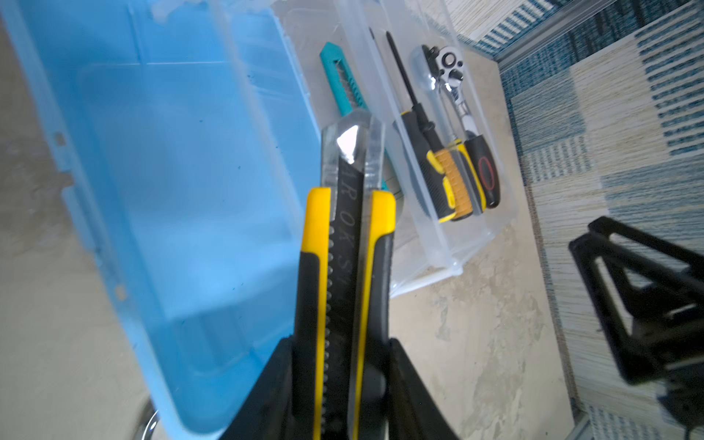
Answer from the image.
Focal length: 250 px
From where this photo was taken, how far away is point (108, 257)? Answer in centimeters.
13.0
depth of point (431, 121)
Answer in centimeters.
20.3
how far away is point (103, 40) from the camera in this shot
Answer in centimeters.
18.0
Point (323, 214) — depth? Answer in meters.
0.078
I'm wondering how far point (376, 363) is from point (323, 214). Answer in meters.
0.045
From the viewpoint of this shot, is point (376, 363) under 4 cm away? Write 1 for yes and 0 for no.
0
